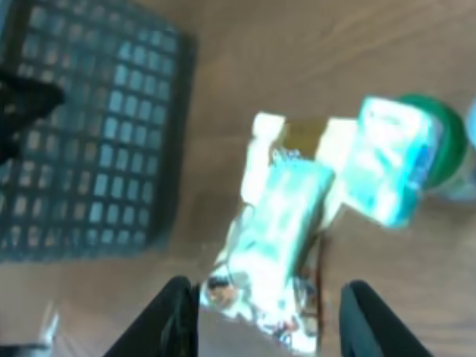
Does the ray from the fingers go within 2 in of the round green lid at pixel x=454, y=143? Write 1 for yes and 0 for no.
0
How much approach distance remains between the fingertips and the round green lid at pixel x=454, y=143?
About 210 mm along the axis.
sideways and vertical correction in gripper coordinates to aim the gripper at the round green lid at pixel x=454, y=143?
Move the gripper 112 mm right and 67 mm down.
